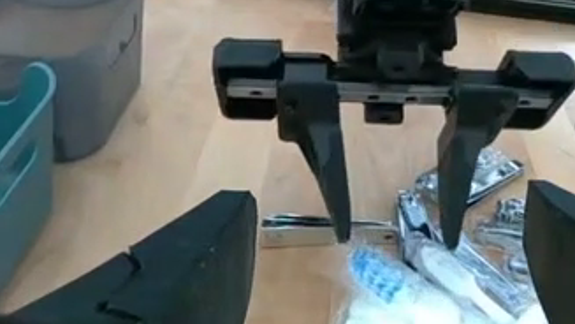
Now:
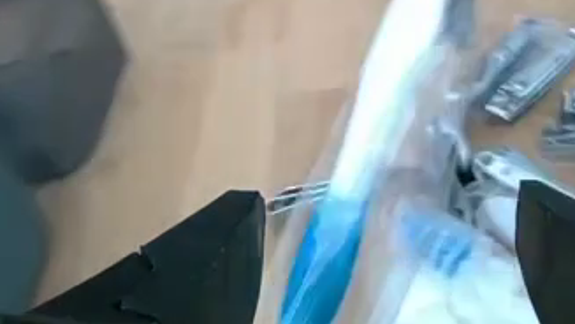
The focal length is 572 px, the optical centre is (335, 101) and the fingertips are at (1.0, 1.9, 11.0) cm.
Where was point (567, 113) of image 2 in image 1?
[500, 214]
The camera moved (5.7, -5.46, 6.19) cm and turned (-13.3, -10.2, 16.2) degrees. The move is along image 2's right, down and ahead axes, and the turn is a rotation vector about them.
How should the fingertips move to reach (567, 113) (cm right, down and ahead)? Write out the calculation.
In image 1: (500, 214)
Lens distortion: small
With the camera's turn undone = (500, 214) rotated by (13.3, 10.2, -16.2) degrees = (623, 16)
Shift in y = 16 - 113 = -97 px
Pixels from centre = 16 - 101 = -85 px
Depth = (focal length * move down - pixels from centre * move ahead) / shift = (572 * (-5.46) - (-85) * 6.19) / (-97) = (-3123.12 - (-526.15)) / (-97) = -2596.97 / (-97) = 26.8 cm
Right of the camera = (x - centre x) * depth / focal length = (567 - 335) * 26.8 / 572 = 10.9 cm
Down from the camera = (y - centre y) * depth / focal length = (113 - 101) * 26.8 / 572 = 0.6 cm
From the fingertips = (right, down, depth) - fingertips = (10.9, 0.6, 26.8) - (1.0, 1.9, 11.0) = (9.9, -1.3, 15.8) cm
Would closing now pinch that exact spot? no
